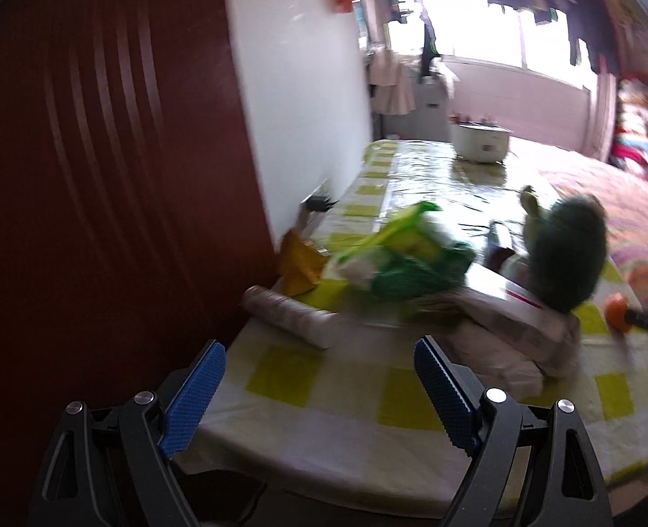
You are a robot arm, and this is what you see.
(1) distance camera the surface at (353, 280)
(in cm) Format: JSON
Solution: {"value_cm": 25.7}
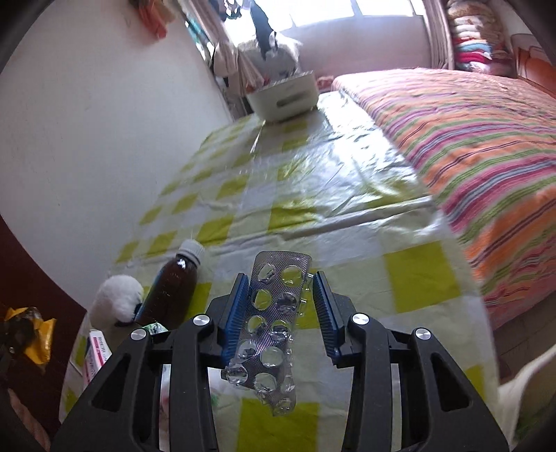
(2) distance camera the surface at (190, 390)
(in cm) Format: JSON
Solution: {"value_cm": 4.3}
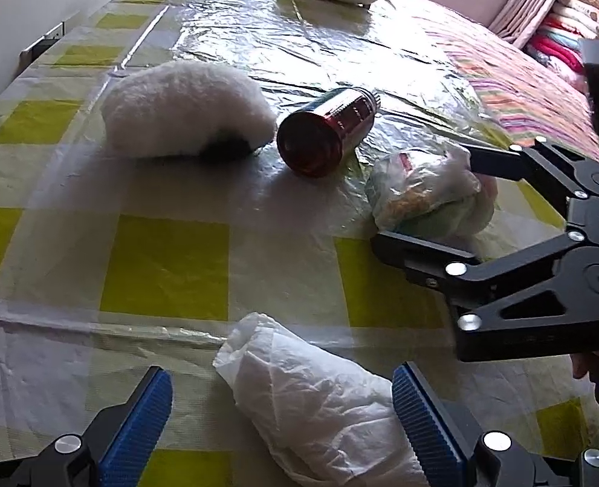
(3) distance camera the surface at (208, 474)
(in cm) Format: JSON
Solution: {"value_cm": 10.9}
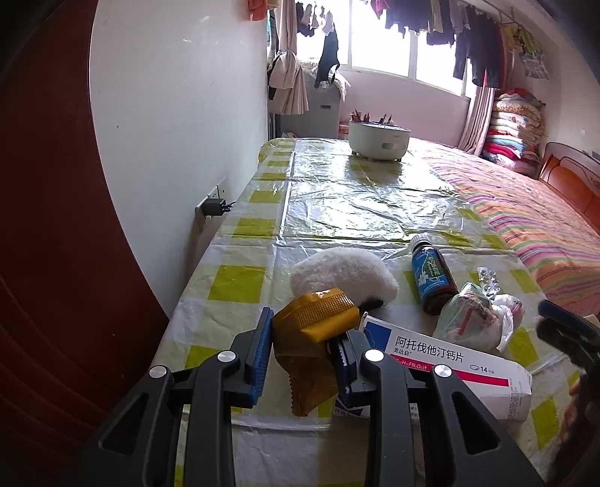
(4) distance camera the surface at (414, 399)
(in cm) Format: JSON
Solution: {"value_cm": 6.2}
